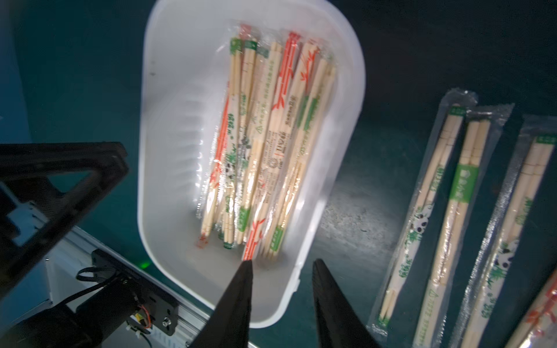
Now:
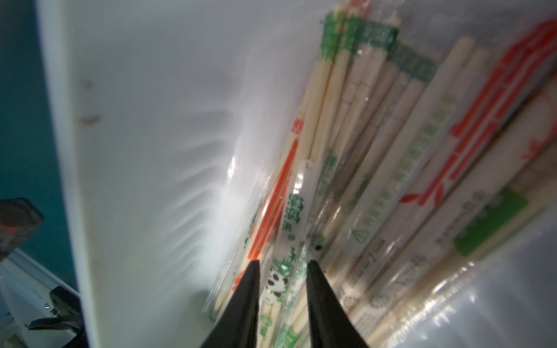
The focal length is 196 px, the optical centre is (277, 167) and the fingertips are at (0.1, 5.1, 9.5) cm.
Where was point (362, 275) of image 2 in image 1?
[266, 153]
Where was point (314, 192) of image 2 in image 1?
[238, 112]
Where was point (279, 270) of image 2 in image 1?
[229, 160]
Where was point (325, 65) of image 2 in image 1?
[232, 56]
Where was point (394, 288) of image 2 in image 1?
[276, 153]
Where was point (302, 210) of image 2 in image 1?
[234, 121]
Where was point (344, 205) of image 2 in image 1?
[252, 118]
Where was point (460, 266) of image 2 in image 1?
[300, 135]
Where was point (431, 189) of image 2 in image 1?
[279, 100]
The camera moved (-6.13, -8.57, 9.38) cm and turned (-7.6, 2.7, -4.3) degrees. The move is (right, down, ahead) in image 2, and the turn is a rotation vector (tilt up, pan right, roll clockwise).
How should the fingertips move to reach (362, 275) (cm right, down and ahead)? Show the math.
Same point in image 1: (266, 153)
Lens distortion: small
With the camera's turn undone = (266, 153) rotated by (7.6, -2.7, 4.3) degrees = (259, 125)
Disparity in y = 125 - 275 = -150 px
Pixels from centre = 125 - 167 = -42 px
Depth = (focal length * move down - pixels from centre * move ahead) / disparity = (196 * (-8.57) - (-42) * 9.38) / (-150) = (-1679.72 - (-393.96)) / (-150) = -1285.76 / (-150) = 8.6 cm
Right of the camera ~ 3.7 cm
Down from the camera ~ 4.4 cm
From the fingertips = (right, down, depth) - fingertips = (3.7, 4.4, 8.6) - (0.1, 5.1, 9.5) = (3.6, -0.7, -0.9) cm
Between the fingers? maybe
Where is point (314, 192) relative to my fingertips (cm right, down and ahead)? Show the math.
Same point in image 1: (238, 112)
Lens distortion: small, but non-square pixels can throw off triangulation
Depth by eye ~ 8.8 cm
Right of the camera = (x - centre x) * depth / focal length = (314 - 277) * 8.8 / 196 = 1.7 cm
Down from the camera = (y - centre y) * depth / focal length = (192 - 167) * 8.8 / 196 = 1.1 cm
From the fingertips = (right, down, depth) - fingertips = (1.7, 1.1, 8.8) - (0.1, 5.1, 9.5) = (1.6, -4.0, -0.7) cm
Between the fingers? no
